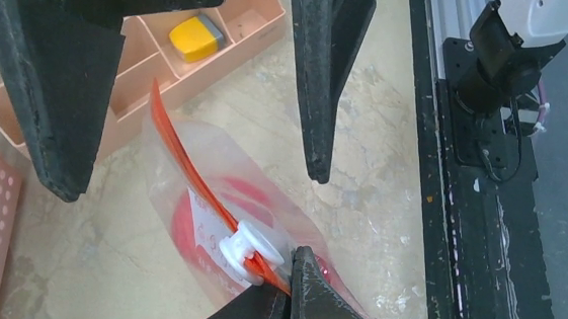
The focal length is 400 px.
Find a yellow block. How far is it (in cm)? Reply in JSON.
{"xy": [197, 36], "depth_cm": 44.9}
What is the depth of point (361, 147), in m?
0.49
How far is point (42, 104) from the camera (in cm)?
9.4
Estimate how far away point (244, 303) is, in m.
0.09
